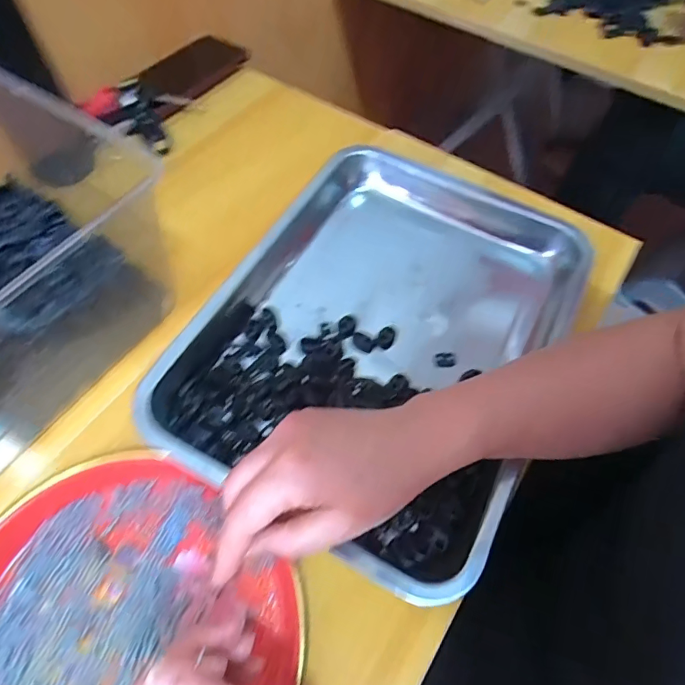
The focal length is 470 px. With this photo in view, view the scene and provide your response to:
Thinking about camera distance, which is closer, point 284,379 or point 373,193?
point 284,379

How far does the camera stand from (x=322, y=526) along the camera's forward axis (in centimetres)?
23.6

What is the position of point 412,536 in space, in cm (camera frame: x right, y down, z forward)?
(4.9, 13.6, 32.7)

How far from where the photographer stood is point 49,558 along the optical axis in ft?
1.041

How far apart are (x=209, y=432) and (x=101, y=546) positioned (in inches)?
4.10

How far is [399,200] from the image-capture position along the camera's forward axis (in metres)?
0.499

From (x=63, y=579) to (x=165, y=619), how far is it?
2.96 inches

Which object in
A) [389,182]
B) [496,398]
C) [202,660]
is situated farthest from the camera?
[389,182]

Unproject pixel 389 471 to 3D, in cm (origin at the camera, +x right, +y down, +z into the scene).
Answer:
(2.5, 6.7, 24.4)

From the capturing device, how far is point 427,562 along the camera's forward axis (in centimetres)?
31.7

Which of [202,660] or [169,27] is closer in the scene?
[202,660]

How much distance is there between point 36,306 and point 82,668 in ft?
0.858

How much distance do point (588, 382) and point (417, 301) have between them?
0.189 m

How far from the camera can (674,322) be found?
0.309 metres

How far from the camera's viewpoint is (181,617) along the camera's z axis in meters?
0.302

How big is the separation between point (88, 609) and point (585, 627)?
1.034 feet

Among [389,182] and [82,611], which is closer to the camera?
[82,611]

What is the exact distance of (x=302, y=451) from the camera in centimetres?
23.1

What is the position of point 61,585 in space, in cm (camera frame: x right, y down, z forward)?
(-18.6, 16.1, 31.0)

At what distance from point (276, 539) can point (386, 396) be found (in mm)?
166

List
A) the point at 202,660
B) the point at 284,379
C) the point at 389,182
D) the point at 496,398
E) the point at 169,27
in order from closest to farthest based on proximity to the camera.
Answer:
the point at 202,660 < the point at 496,398 < the point at 284,379 < the point at 389,182 < the point at 169,27

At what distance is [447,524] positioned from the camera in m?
0.329

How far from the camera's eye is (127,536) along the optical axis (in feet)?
1.076
